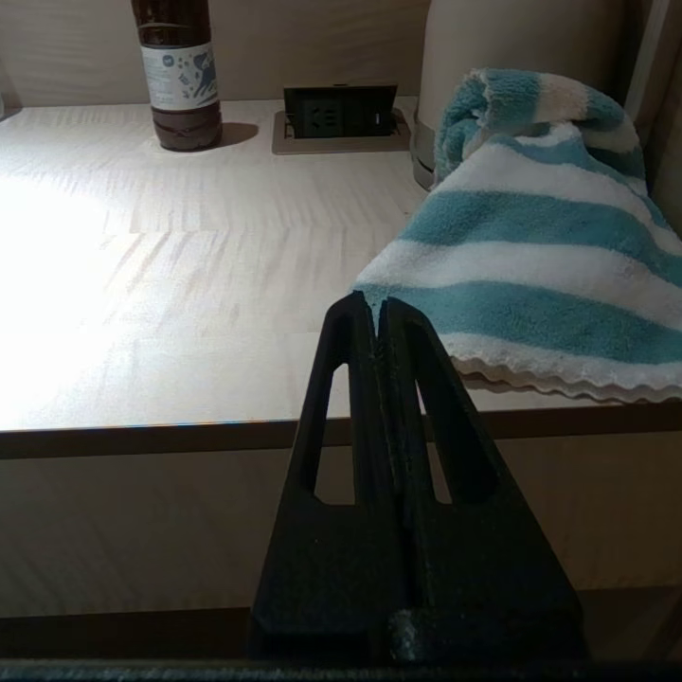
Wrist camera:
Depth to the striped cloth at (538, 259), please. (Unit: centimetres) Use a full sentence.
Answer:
The range from the camera to the striped cloth at (538, 259) is 29.8 cm.
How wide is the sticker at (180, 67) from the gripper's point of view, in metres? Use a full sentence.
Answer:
For the sticker at (180, 67), the width is 0.062 m.
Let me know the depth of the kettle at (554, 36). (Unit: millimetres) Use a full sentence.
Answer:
The kettle at (554, 36) has a depth from the camera of 388 mm.
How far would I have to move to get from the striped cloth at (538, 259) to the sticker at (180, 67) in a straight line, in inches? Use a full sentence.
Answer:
The vector from the striped cloth at (538, 259) to the sticker at (180, 67) has a length of 15.5 in.
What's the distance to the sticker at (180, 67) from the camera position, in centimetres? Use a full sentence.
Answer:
The z-distance from the camera to the sticker at (180, 67) is 53.9 cm.
